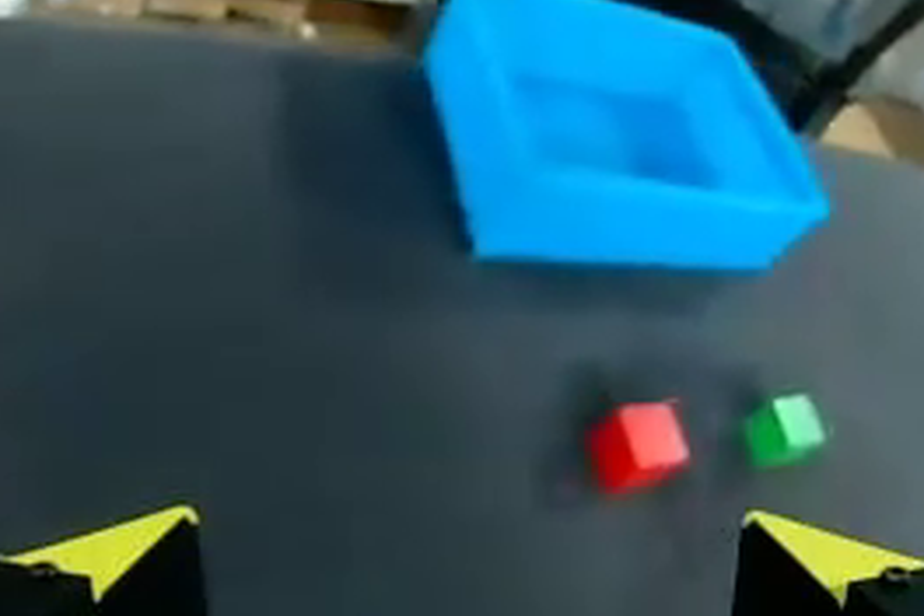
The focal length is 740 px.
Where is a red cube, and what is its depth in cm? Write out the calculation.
Pixel: (635, 442)
Edges: (593, 459), (679, 430)
Size in pixels = sqrt((679 - 593)**2 + (459 - 430)**2) = 91 px
True size ~ 4.2 cm
Distance = focal length * true size / size in pixels = 740 * 4.2 / 91 = 34.2 cm
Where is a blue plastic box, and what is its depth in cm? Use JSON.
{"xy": [614, 131], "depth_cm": 50.2}
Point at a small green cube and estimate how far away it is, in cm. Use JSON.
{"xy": [782, 428], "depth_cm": 36.3}
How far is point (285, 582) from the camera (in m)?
0.251
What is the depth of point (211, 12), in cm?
145.2
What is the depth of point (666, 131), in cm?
52.7
